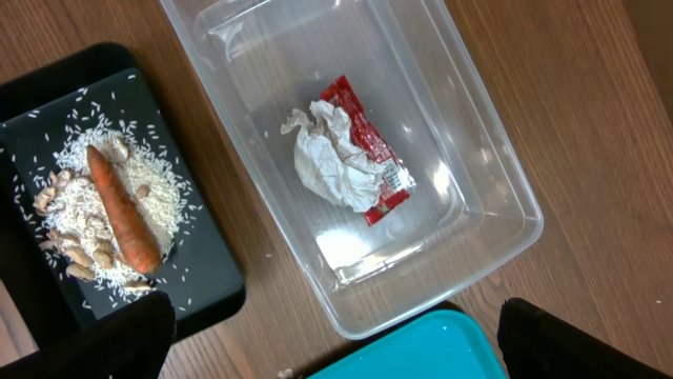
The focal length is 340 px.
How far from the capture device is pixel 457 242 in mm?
371

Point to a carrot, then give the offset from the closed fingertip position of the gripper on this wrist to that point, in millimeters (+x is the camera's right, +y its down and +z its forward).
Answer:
(120, 211), offset (-200, -15, 218)

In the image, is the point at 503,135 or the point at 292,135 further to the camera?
the point at 292,135

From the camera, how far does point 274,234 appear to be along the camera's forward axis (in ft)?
1.16

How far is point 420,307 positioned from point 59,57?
408 millimetres

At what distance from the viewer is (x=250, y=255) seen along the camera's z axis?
352 millimetres

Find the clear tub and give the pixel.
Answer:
(494, 211)

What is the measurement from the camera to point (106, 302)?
0.34 metres

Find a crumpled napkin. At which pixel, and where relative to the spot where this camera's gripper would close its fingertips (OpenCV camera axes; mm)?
[331, 158], offset (-4, -61, 196)

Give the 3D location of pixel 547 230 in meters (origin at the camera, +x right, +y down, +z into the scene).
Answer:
(0.236, 0.044, 0.381)

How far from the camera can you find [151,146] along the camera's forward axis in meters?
0.34

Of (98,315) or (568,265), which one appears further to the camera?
(568,265)

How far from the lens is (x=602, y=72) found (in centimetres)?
38.3

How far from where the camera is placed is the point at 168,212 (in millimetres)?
338

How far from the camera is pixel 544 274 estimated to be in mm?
382

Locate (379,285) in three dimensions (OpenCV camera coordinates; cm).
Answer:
(4.4, 10.2, 36.5)

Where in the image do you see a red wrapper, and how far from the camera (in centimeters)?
(367, 142), 29.5 centimeters

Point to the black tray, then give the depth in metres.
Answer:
(200, 275), 0.346 metres

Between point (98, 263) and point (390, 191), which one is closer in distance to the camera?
point (390, 191)

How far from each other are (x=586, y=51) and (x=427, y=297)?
1.112 ft

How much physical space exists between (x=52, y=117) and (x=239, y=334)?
0.28m

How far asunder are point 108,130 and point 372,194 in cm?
26.6
